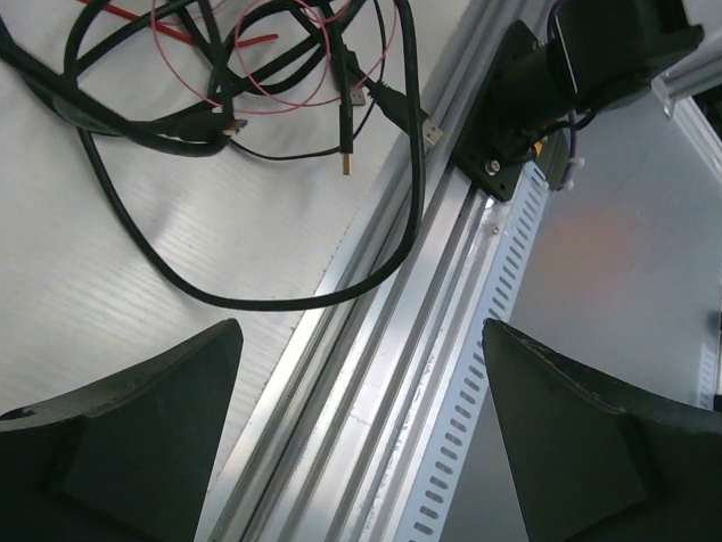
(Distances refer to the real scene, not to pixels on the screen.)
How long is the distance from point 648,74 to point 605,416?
0.326 metres

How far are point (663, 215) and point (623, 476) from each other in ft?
2.073

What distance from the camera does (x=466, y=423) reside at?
34.6 centimetres

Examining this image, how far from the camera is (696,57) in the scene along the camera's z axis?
605 mm

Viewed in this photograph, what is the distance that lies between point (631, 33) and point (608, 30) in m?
0.015

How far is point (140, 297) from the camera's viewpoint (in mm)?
239

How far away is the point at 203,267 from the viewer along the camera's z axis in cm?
25.9

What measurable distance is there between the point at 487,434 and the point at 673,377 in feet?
1.051

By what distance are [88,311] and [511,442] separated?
211 mm

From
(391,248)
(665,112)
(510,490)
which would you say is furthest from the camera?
(665,112)

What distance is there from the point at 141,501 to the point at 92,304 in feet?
0.568

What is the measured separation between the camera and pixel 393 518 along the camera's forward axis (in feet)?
0.976

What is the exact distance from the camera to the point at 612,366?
0.463m

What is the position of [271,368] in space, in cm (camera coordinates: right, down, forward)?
(-5.7, 6.1, 27.2)

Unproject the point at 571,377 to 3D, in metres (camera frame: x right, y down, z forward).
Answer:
(0.044, 0.023, 0.093)

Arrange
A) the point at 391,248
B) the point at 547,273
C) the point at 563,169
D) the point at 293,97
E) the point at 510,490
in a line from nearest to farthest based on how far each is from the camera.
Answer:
the point at 293,97 → the point at 391,248 → the point at 510,490 → the point at 547,273 → the point at 563,169

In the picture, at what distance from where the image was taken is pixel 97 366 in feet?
0.731

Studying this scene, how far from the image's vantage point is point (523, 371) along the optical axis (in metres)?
0.111

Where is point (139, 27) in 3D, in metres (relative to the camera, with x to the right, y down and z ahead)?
(-0.129, -0.141, 0.257)

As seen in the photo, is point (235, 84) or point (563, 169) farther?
point (563, 169)

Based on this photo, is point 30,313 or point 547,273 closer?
point 30,313

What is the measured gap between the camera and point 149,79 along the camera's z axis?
10.24 inches

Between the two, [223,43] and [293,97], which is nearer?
[223,43]
